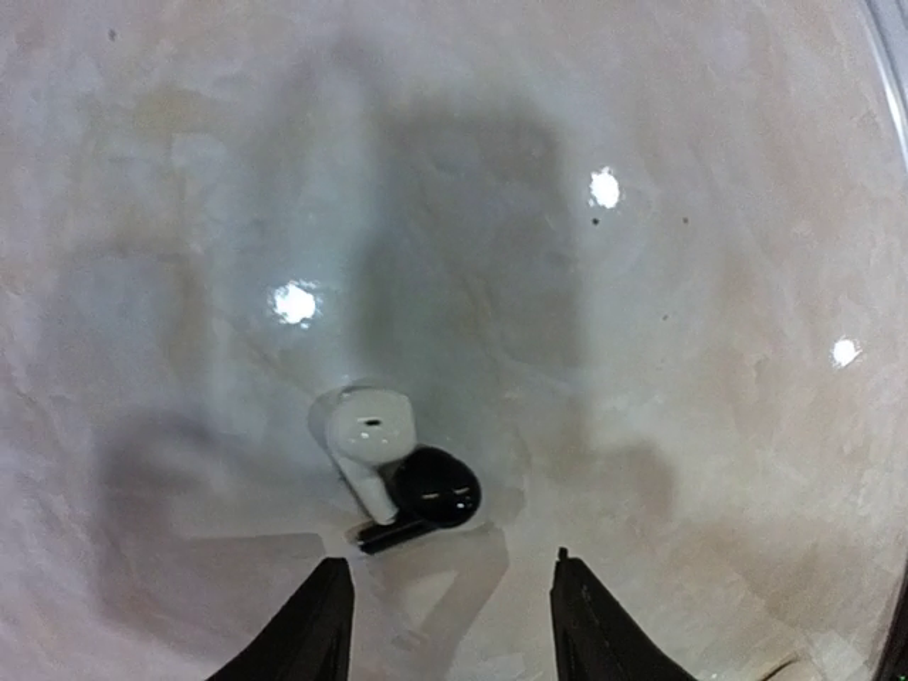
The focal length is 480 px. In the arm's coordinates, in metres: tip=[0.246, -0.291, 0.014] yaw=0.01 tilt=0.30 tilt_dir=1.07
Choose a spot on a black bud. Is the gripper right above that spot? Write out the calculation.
Black bud: at (434, 487)
Where the gripper would land: (441, 545)
Error right in the image: about -0.003 m
Error up in the image: about 0.020 m
Image right, in the arm's axes = (cos(yaw), sin(yaw)) = (cos(0.01), sin(0.01)) = (1.000, 0.010)
Image up, in the arm's axes = (-sin(yaw), cos(yaw)) = (-0.010, 1.000)
Move = error right * image right + error up * image up = -0.003 * (1.000, 0.010) + 0.020 * (-0.010, 1.000) = (-0.003, 0.020) m
Goal = tip + move = (0.246, -0.291) + (-0.003, 0.020) = (0.243, -0.271) m
Distance to move = sqrt((-0.003)^2 + 0.020^2) = 0.02022 m
Lined up (within 0.02 m)? 0.02022 >= 0.02, so no
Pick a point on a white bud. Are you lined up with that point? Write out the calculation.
White bud: at (366, 430)
Where the gripper would land: (441, 545)
Error right in the image: about -0.016 m
Error up in the image: about 0.032 m
Image right, in the arm's axes = (cos(yaw), sin(yaw)) = (cos(0.01), sin(0.01)) = (1.000, 0.010)
Image up, in the arm's axes = (-sin(yaw), cos(yaw)) = (-0.010, 1.000)
Move = error right * image right + error up * image up = -0.016 * (1.000, 0.010) + 0.032 * (-0.010, 1.000) = (-0.016, 0.032) m
Goal = tip + move = (0.246, -0.291) + (-0.016, 0.032) = (0.230, -0.259) m
Distance to move = sqrt((-0.016)^2 + 0.032^2) = 0.036 m
Lined up (within 0.02 m)? 0.036 >= 0.02, so no
